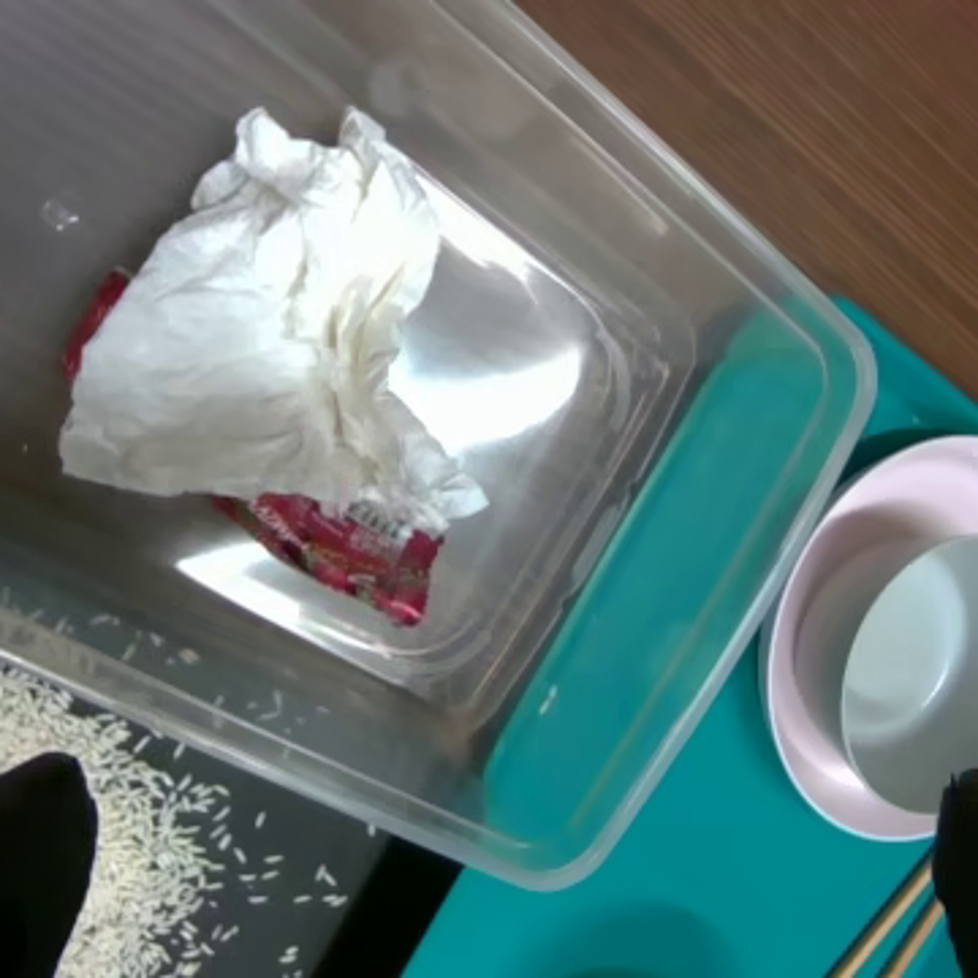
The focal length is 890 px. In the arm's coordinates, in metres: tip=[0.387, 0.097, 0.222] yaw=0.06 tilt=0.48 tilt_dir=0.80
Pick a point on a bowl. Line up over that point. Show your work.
Bowl: pixel (954, 675)
Where the gripper would land: (295, 518)
Gap right in the image ≈ 0.302 m
Gap up in the image ≈ -0.093 m
Image right, in the arm's axes = (cos(yaw), sin(yaw)) = (cos(0.06), sin(0.06)) = (0.998, 0.060)
Image up, in the arm's axes = (-sin(yaw), cos(yaw)) = (-0.060, 0.998)
Move = gap right × image right + gap up × image up = 0.302 × (0.998, 0.060) + (-0.093) × (-0.060, 0.998) = (0.307, -0.075) m
New position = tip + move = (0.387, 0.097) + (0.307, -0.075) = (0.694, 0.022) m
Length of the move = √(0.307² + (-0.075)²) = 0.316 m
Lined up before moving (within 0.02 m)? 0.316 ≥ 0.02, so no
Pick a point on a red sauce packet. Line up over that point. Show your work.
Red sauce packet: pixel (368, 555)
Where the gripper would land: (295, 518)
Gap right in the image ≈ 0.022 m
Gap up in the image ≈ -0.014 m
Image right, in the arm's axes = (cos(yaw), sin(yaw)) = (cos(0.06), sin(0.06)) = (0.998, 0.060)
Image up, in the arm's axes = (-sin(yaw), cos(yaw)) = (-0.060, 0.998)
Move = gap right × image right + gap up × image up = 0.022 × (0.998, 0.060) + (-0.014) × (-0.060, 0.998) = (0.023, -0.013) m
New position = tip + move = (0.387, 0.097) + (0.023, -0.013) = (0.410, 0.084) m
Length of the move = √(0.023² + (-0.013)²) = 0.026 m
Lined up before moving (within 0.02 m)? 0.026 ≥ 0.02, so no
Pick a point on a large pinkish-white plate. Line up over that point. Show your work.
Large pinkish-white plate: pixel (960, 487)
Where the gripper would land: (295, 518)
Gap right in the image ≈ 0.295 m
Gap up in the image ≈ -0.005 m (as if seen from straight overhead; perspective puts the point's pixel above the landing spot)
Image right, in the arm's axes = (cos(yaw), sin(yaw)) = (cos(0.06), sin(0.06)) = (0.998, 0.060)
Image up, in the arm's axes = (-sin(yaw), cos(yaw)) = (-0.060, 0.998)
Move = gap right × image right + gap up × image up = 0.295 × (0.998, 0.060) + (-0.005) × (-0.060, 0.998) = (0.295, 0.013) m
New position = tip + move = (0.387, 0.097) + (0.295, 0.013) = (0.682, 0.110) m
Length of the move = √(0.295² + 0.013²) = 0.295 m
Lined up before moving (within 0.02 m)? 0.295 ≥ 0.02, so no
